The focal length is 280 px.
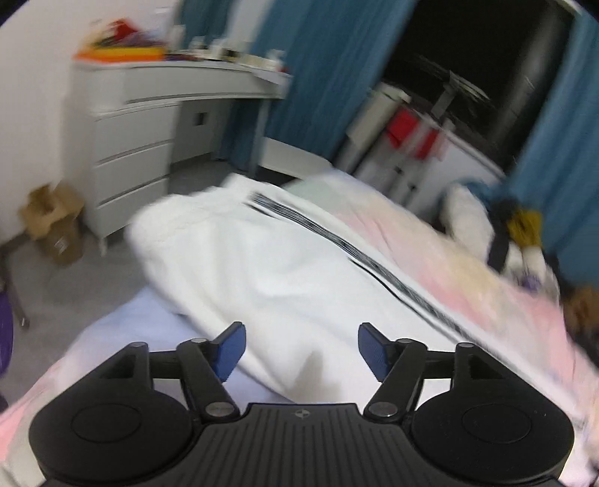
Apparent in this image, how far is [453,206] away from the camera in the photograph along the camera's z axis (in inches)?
48.49

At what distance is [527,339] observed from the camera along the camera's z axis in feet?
1.672

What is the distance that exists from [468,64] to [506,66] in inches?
11.20

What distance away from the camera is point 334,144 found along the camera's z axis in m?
1.678

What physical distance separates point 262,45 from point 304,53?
0.333 m

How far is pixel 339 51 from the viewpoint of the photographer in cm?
142.3

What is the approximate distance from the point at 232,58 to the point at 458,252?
4.989 feet

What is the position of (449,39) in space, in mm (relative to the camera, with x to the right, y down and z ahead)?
(973, -1468, 1232)

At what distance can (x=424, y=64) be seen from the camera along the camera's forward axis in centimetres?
140.7

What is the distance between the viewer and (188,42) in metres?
1.133

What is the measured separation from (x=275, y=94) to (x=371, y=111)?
61.7 cm

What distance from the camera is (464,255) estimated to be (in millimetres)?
676

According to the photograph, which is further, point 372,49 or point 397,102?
point 372,49

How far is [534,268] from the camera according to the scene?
102.9 cm

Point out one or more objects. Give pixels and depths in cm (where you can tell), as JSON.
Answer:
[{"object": "white trousers", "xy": [284, 262]}, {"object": "pastel bed", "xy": [468, 270], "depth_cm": 63.5}]

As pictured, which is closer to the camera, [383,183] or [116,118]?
[116,118]

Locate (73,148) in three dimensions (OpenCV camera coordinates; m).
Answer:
(-0.927, -0.456, 0.785)

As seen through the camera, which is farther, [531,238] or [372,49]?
[372,49]
